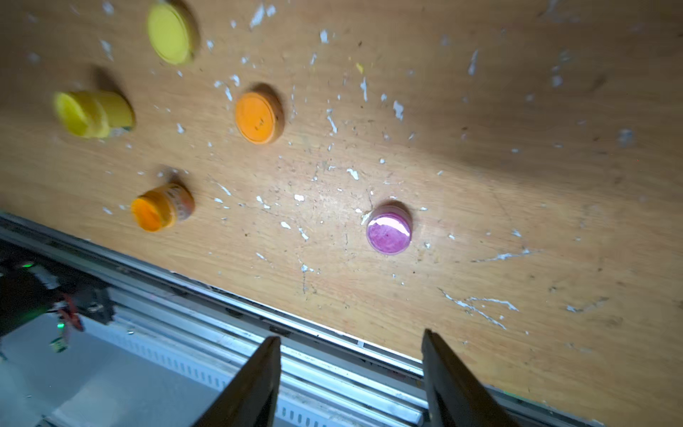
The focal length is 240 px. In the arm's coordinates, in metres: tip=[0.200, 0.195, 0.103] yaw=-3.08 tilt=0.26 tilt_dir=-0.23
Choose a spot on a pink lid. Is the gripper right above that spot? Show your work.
Pink lid: at (388, 230)
Going straight down, the gripper lands at: (376, 238)
Offset right in the image ≈ 0.008 m
Offset up in the image ≈ 0.007 m
Image right, in the arm's axes = (cos(yaw), sin(yaw)) = (cos(-3.08), sin(-3.08)) = (-0.998, -0.062)
Image up, in the arm's axes = (-sin(yaw), cos(yaw)) = (0.062, -0.998)
Move = offset right × image right + offset up × image up = 0.008 × (-0.998, -0.062) + 0.007 × (0.062, -0.998) = (-0.008, -0.007) m
Goal = tip + move = (0.200, 0.195) + (-0.008, -0.007) = (0.192, 0.188) m
Distance to move = √((-0.008)² + (-0.007)²) = 0.011 m
Lined up (within 0.02 m)? 0.011 < 0.02, so yes
